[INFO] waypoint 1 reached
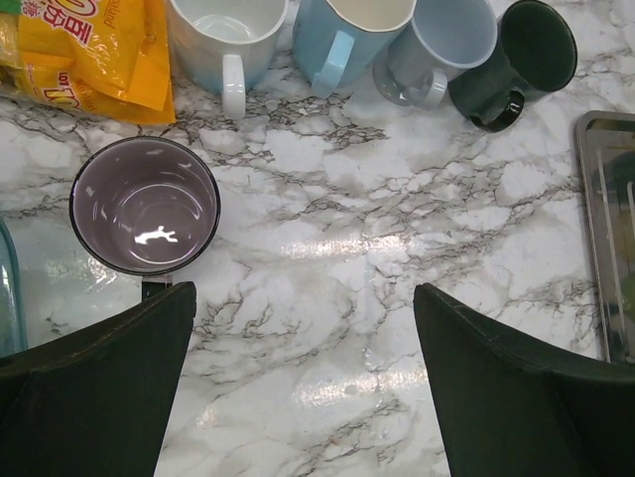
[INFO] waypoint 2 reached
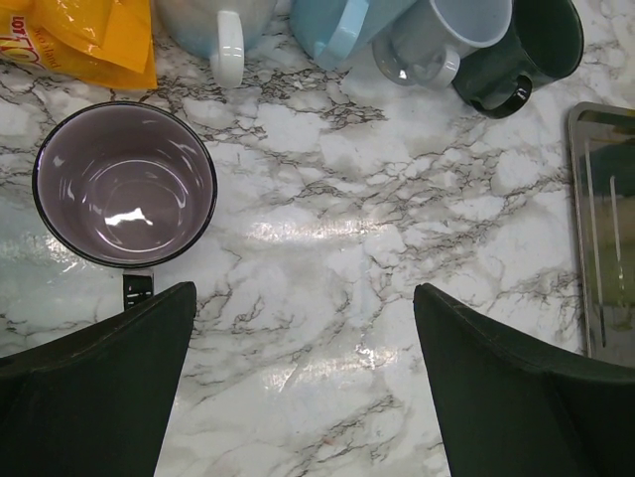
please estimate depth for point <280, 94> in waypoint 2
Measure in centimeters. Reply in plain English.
The depth of point <280, 94> in waypoint 2 is 33.3 cm.

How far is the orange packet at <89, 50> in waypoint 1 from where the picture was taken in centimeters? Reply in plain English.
The camera is separated from the orange packet at <89, 50> in waypoint 1 by 26.6 cm.

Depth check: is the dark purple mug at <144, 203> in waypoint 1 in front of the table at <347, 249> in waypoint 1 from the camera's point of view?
Yes.

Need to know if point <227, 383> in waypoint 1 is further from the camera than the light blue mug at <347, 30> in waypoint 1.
Yes.

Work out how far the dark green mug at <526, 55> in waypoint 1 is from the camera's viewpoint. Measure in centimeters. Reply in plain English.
The distance between the camera and the dark green mug at <526, 55> in waypoint 1 comes out to 39.5 cm.

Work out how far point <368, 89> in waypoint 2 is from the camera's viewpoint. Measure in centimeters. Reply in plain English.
From the lens, point <368, 89> in waypoint 2 is about 36.7 cm away.

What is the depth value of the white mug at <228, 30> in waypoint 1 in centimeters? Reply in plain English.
The white mug at <228, 30> in waypoint 1 sits 36.1 cm from the camera.

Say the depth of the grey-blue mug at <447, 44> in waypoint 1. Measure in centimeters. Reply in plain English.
The estimated depth of the grey-blue mug at <447, 44> in waypoint 1 from the camera is 37.0 cm.

